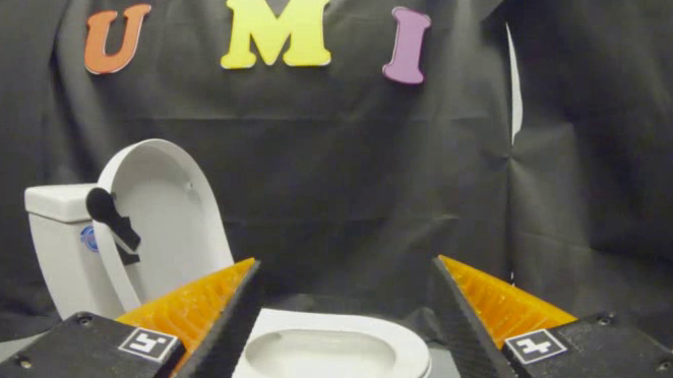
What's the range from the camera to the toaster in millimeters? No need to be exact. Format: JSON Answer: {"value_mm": null}
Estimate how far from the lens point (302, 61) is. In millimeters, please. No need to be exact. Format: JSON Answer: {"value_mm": 1047}
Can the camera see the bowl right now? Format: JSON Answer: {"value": true}
